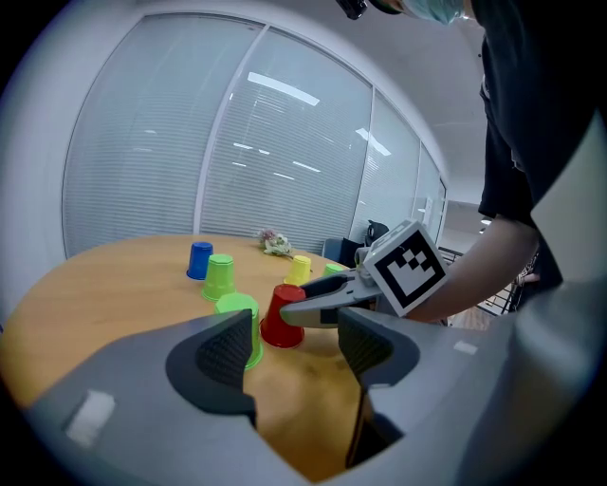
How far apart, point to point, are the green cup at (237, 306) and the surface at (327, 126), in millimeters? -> around 1183 mm
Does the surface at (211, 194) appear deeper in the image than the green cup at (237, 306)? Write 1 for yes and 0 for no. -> 1
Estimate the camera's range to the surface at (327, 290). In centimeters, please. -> around 21.8 cm
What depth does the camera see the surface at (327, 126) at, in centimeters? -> around 86.2 cm
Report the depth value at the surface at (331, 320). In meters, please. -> around 0.140 m
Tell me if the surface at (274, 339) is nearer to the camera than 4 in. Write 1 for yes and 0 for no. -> 0
